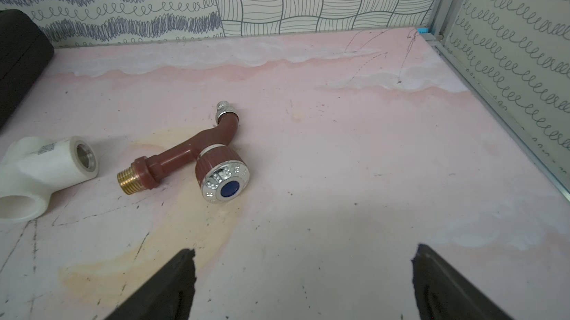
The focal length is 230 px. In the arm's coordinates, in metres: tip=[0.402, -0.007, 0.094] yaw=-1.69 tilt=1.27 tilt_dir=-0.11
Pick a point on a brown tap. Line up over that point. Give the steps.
Brown tap: pixel (220, 169)
Where the gripper would land: (303, 304)
Offset right in the picture ≈ -0.062 m
Offset up in the picture ≈ 0.071 m
Picture right, in the arm's axes = (cos(yaw), sin(yaw)) = (cos(-1.69), sin(-1.69)) = (-0.119, -0.993)
Picture up, in the arm's axes = (-sin(yaw), cos(yaw)) = (0.993, -0.119)
Move = offset right × picture right + offset up × picture up = -0.062 × (-0.119, -0.993) + 0.071 × (0.993, -0.119) = (0.078, 0.053) m
New position = tip + move = (0.402, -0.007) + (0.078, 0.053) = (0.480, 0.046) m
Length of the move = √(0.078² + 0.053²) = 0.094 m
Lined up before moving (within 0.02 m)? 0.094 ≥ 0.02, so no
